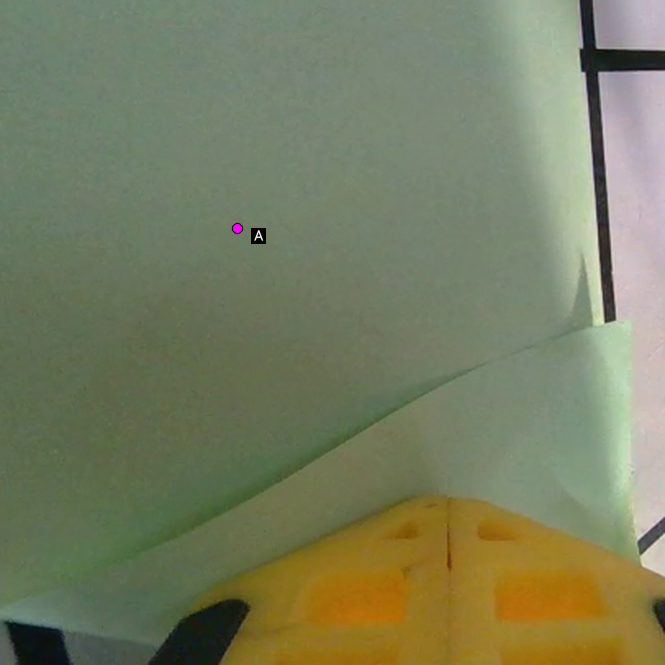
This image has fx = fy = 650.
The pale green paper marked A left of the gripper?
yes
